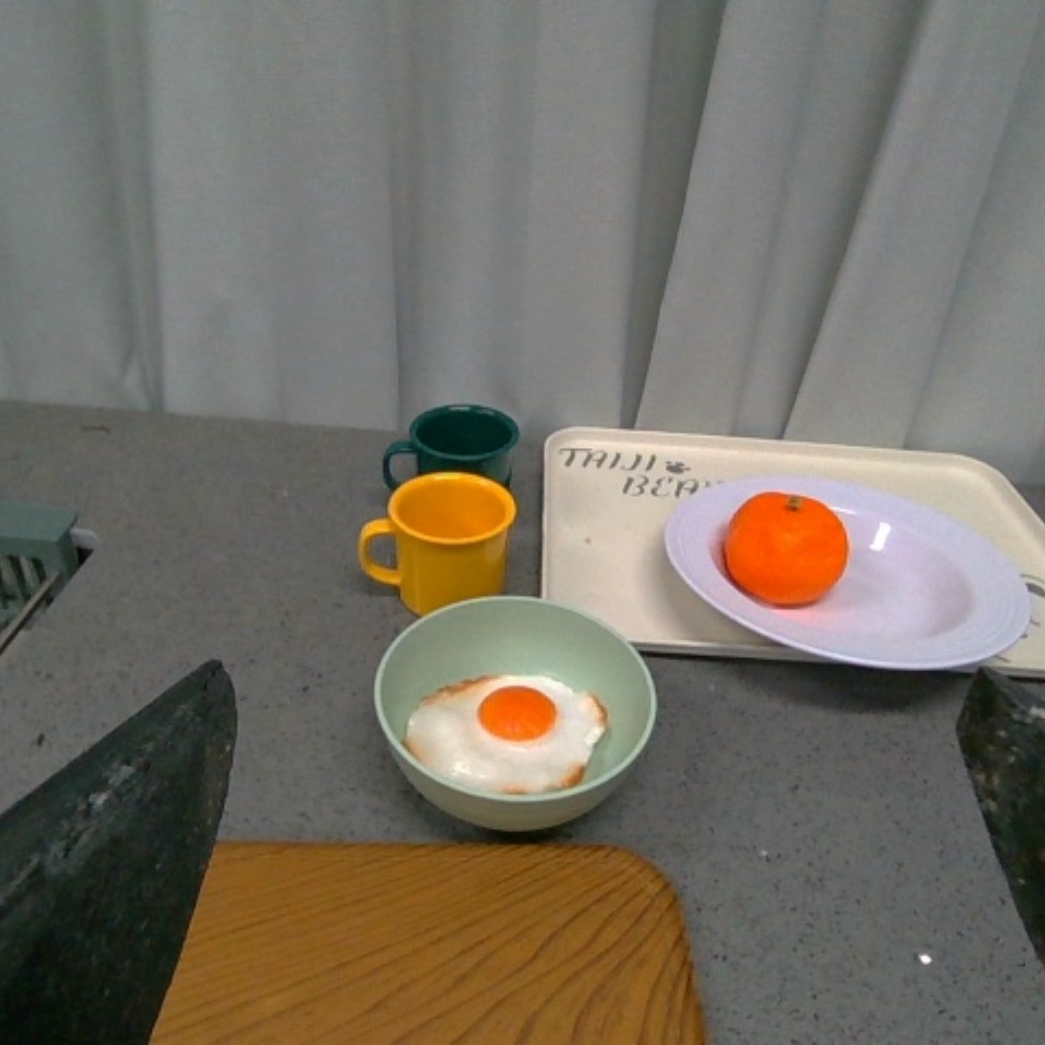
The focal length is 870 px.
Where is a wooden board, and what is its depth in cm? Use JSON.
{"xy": [321, 941], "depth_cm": 34.5}
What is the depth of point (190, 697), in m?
0.088
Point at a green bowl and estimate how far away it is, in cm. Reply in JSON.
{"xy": [503, 632], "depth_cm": 46.9}
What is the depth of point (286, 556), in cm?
59.0
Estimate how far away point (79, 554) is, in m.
0.614
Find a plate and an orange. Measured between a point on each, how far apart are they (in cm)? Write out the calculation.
Plate: pixel (926, 599), depth ≈ 58.1 cm
Orange: pixel (784, 543), depth ≈ 52.9 cm
Gap in the image plane ≈ 11.9 cm
Depth gap = 58.1 - 52.9 = 5.2 cm
Straight-line distance = sqrt(gap in the image plane^2 + depth gap^2) = sqrt(11.9^2 + 5.2^2) = 13.0 cm
